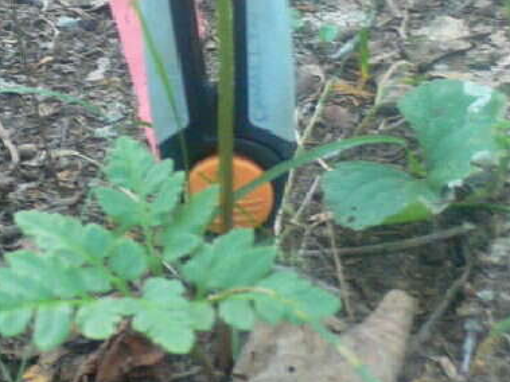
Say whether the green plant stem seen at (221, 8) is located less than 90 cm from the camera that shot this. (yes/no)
Yes.
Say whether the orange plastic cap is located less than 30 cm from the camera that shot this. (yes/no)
No.
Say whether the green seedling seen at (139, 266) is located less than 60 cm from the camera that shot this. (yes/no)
Yes.
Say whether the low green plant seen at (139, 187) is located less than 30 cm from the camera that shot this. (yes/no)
No.
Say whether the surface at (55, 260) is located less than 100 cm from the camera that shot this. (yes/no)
Yes.
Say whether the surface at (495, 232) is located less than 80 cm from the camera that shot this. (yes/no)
Yes.
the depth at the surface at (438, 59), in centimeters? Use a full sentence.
The depth at the surface at (438, 59) is 69.9 cm.
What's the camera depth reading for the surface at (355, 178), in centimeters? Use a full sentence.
The camera is separated from the surface at (355, 178) by 55.9 cm.
